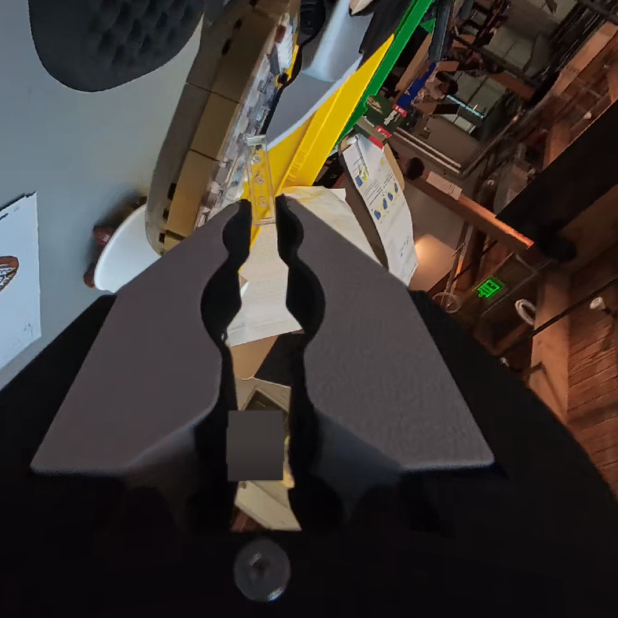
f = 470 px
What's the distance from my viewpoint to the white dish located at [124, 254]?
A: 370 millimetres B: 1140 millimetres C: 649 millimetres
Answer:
A
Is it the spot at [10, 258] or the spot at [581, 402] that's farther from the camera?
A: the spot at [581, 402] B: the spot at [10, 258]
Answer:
A
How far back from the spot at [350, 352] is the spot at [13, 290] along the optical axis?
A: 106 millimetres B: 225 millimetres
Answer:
B
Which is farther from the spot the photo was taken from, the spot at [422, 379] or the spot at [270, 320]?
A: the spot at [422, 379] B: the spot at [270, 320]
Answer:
B
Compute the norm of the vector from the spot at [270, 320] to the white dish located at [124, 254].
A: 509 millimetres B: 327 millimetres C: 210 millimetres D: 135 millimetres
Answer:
C
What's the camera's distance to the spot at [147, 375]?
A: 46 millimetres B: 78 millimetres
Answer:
B
